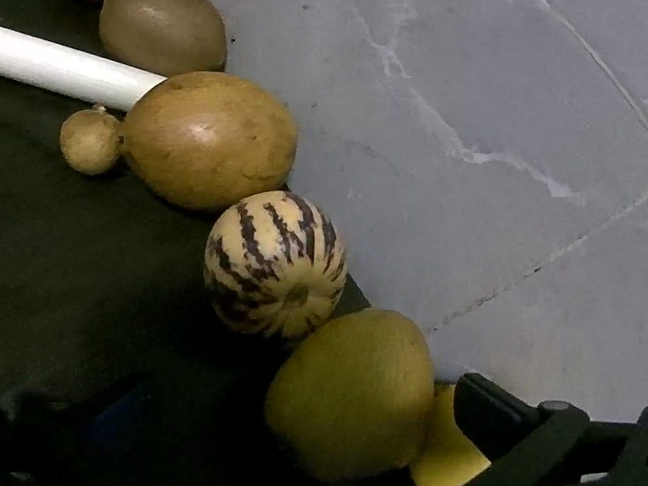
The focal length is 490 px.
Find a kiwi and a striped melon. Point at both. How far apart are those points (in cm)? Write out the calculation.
Kiwi: at (163, 26), depth ≈ 19.1 cm
Striped melon: at (275, 272), depth ≈ 14.9 cm
Gap across the image ≈ 12.0 cm
Depth gap = 19.1 − 14.9 = 4.2 cm
Total distance = √(gap across the image² + depth gap²) = √(12.0² + 4.2²) = 12.7 cm
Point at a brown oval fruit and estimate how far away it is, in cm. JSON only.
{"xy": [209, 141], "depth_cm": 16.3}
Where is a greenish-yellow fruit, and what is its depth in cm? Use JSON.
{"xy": [349, 396], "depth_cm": 13.7}
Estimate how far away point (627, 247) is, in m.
0.133
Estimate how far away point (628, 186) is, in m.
0.126
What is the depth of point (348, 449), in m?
0.133
